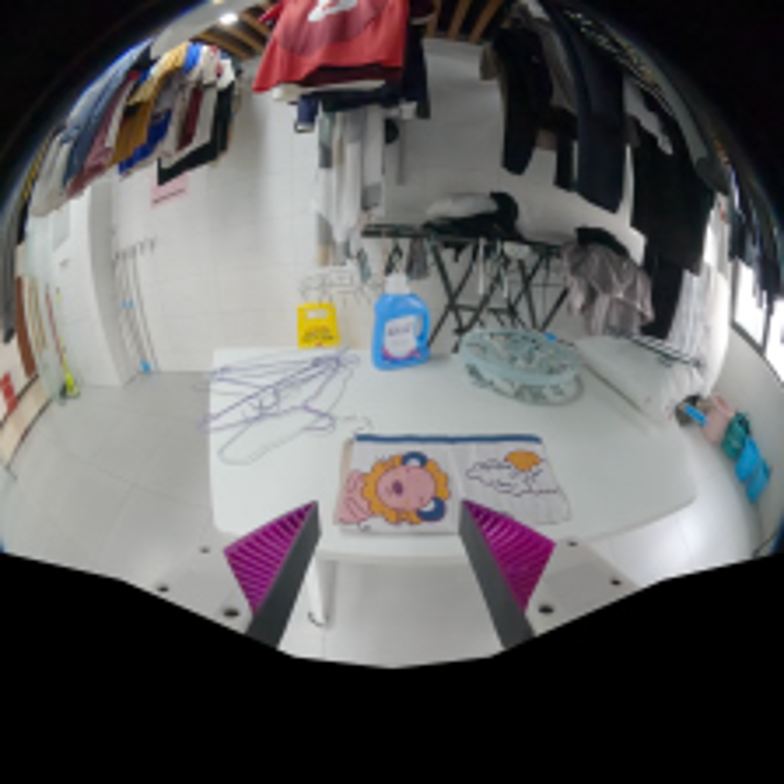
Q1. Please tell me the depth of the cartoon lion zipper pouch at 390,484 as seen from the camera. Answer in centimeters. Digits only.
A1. 44.1

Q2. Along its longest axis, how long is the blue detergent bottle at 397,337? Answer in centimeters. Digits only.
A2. 22.4

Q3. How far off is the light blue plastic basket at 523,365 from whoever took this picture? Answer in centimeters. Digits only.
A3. 72.1

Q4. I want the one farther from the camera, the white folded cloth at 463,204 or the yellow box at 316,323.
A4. yellow box

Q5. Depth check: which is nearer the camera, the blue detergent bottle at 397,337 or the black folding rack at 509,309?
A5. blue detergent bottle

